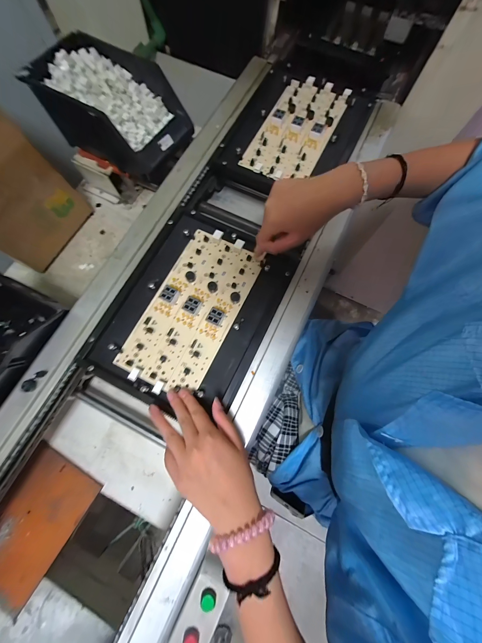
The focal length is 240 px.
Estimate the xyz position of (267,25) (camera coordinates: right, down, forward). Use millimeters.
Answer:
(59, -662, 537)

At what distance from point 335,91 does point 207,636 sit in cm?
91.2

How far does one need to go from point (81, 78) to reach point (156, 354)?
525mm

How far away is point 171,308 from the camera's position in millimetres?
382

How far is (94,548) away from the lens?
467mm

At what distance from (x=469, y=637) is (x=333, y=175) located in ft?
1.292

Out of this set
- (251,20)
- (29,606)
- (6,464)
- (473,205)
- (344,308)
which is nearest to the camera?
(473,205)

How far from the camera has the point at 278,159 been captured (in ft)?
1.508

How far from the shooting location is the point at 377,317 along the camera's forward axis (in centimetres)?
119.2

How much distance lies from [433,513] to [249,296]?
1.005 ft

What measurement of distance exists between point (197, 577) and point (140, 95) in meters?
0.772

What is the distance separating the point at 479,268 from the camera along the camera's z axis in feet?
0.798

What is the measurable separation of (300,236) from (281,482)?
47.8cm

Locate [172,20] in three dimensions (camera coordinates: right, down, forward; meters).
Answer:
(-0.175, -0.766, 0.611)

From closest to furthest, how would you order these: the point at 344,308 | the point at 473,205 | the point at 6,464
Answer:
the point at 473,205 < the point at 6,464 < the point at 344,308

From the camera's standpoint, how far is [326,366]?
1.545ft

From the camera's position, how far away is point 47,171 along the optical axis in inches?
17.36

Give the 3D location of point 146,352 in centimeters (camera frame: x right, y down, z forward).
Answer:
(-14.3, 4.7, 36.4)

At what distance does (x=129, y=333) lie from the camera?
1.241ft

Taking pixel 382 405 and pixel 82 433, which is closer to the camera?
pixel 382 405

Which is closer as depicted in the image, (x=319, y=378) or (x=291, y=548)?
(x=319, y=378)

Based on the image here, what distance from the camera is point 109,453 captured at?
424 millimetres

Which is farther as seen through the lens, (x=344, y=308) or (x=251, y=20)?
(x=344, y=308)
